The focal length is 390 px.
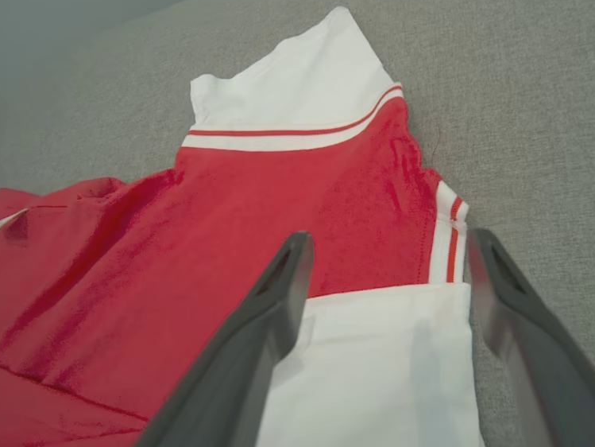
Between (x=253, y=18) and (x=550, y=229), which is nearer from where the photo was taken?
(x=550, y=229)

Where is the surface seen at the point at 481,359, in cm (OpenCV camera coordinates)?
(8.4, 6.3, 17.1)

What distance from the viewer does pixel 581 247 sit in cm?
16.3

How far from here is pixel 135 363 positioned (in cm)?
25.9

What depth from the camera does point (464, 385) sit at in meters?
0.164

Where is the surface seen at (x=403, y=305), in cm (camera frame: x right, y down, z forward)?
(5.1, 4.0, 18.4)

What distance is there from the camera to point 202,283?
0.250m

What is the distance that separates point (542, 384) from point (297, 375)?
0.149 m

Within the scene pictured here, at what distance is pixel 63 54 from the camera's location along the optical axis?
515 mm

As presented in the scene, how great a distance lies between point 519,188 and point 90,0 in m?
0.880

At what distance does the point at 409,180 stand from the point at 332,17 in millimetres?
165

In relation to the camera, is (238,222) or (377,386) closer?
(377,386)

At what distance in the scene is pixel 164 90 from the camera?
36.2 cm

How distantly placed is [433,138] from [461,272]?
0.270 feet

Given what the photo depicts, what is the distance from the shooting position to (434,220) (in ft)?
0.631

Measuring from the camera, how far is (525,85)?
0.666 feet

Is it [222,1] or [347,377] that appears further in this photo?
[222,1]
